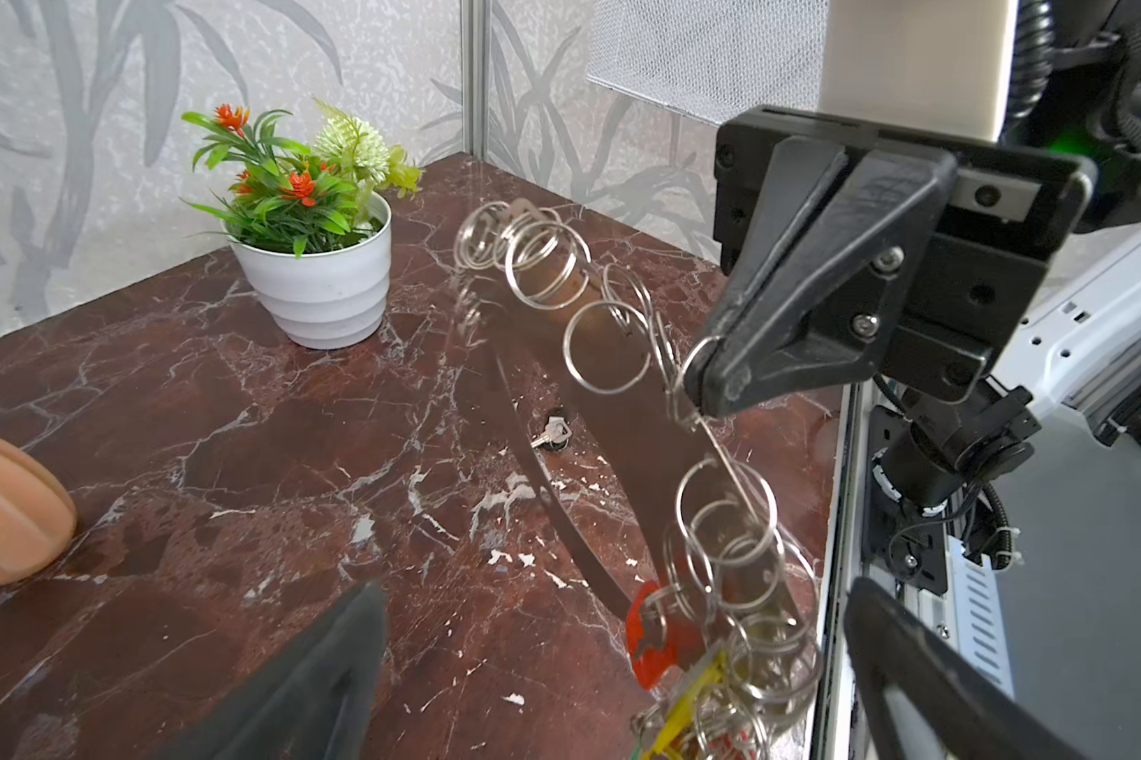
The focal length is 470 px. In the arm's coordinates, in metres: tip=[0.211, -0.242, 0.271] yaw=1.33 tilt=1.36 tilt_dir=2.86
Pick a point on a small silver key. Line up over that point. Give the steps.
Small silver key: at (554, 432)
Spot straight below the gripper: below the image
Gap right in the image: about -0.004 m
Gap up in the image: about 0.256 m
Image right, in the arm's axes = (cos(yaw), sin(yaw)) = (cos(1.33), sin(1.33)) = (0.238, 0.971)
Image up, in the arm's axes = (-sin(yaw), cos(yaw)) = (-0.971, 0.238)
Move = gap right * image right + gap up * image up = -0.004 * (0.238, 0.971) + 0.256 * (-0.971, 0.238) = (-0.250, 0.057) m
New position = tip + move = (0.211, -0.242) + (-0.250, 0.057) = (-0.039, -0.185) m
Distance to move = sqrt((-0.250)^2 + 0.057^2) = 0.256 m
Lined up to begin with (within 0.02 m)? 0.256 >= 0.02, so no
